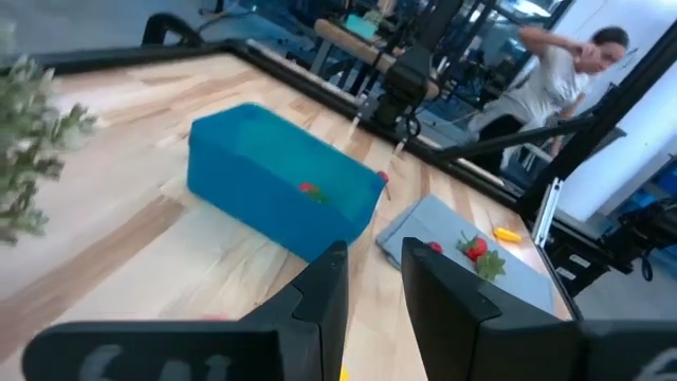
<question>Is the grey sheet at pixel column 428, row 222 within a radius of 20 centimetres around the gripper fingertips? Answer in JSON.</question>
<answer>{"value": false}</answer>
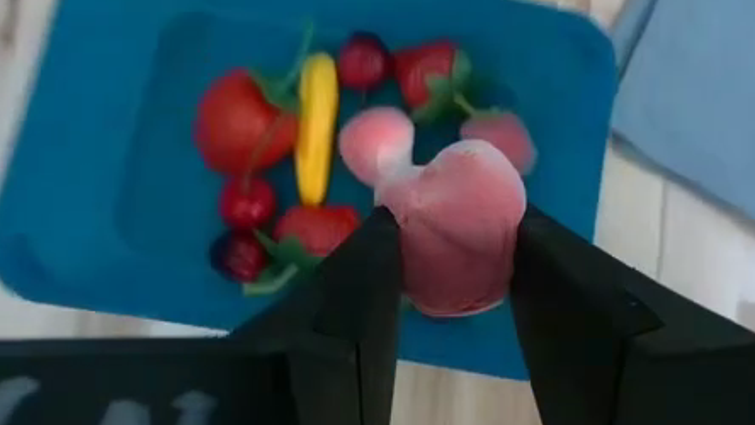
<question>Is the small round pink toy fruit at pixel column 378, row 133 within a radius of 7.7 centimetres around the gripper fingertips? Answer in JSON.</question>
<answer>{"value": false}</answer>
